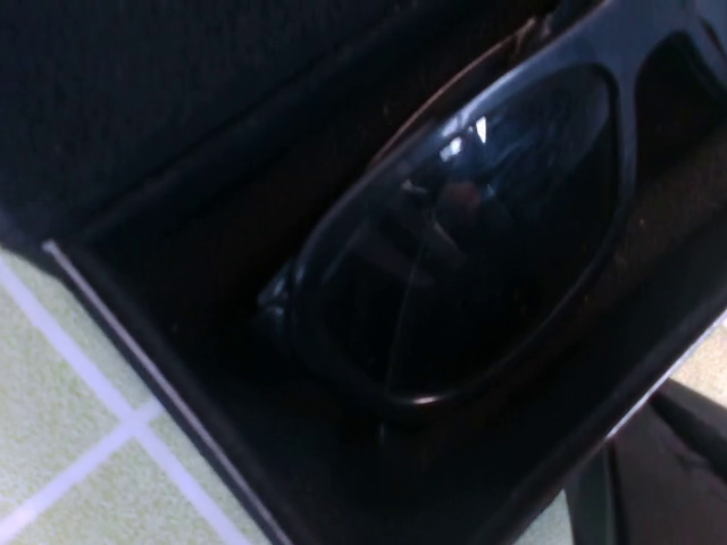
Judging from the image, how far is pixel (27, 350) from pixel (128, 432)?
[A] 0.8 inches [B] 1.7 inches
A
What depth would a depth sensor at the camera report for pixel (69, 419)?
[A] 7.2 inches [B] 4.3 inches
B
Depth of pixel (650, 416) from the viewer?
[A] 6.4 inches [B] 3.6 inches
B
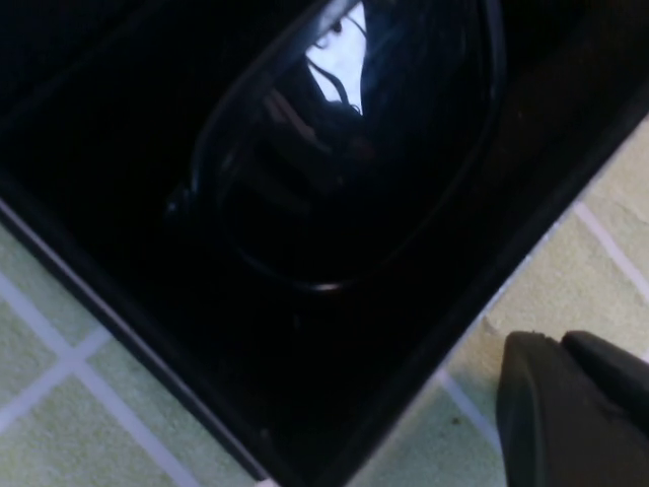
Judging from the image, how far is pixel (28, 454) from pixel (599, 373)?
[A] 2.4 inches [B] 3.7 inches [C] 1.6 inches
B
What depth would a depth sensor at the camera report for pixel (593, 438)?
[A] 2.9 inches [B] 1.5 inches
A
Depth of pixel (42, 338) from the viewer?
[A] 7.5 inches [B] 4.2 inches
B
